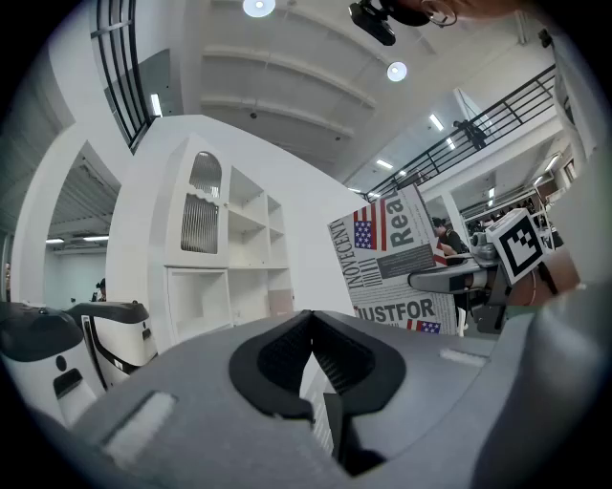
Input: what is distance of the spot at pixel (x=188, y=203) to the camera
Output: 0.499 m
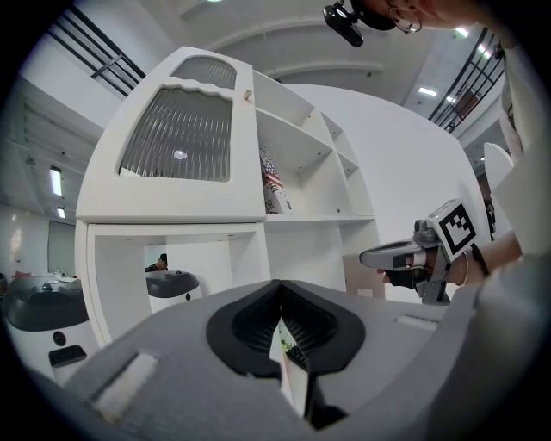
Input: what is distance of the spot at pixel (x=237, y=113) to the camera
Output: 0.242 m
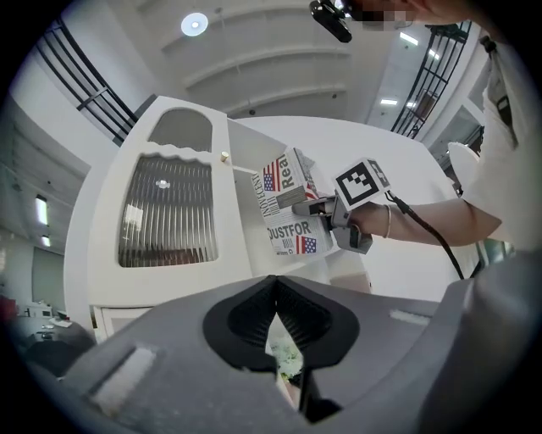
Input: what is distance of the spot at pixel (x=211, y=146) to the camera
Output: 0.336 m
